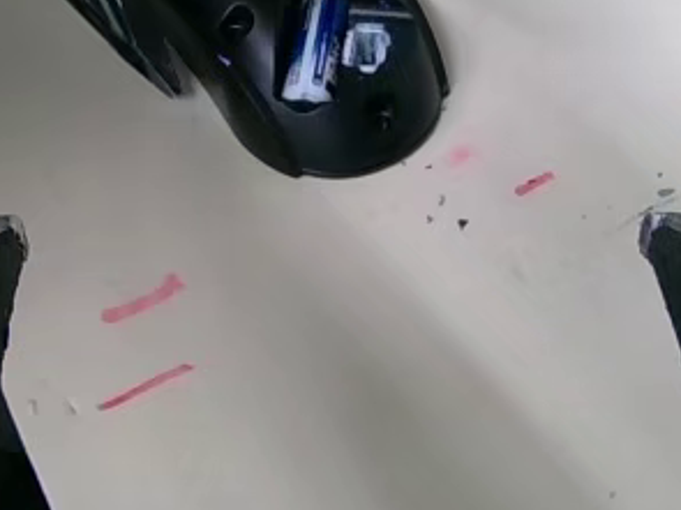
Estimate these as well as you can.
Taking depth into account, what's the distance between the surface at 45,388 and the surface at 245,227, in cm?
6
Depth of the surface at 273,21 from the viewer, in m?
0.22
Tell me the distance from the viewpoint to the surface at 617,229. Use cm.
22
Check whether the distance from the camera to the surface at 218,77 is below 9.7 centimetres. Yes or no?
No.
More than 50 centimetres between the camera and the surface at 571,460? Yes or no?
No.
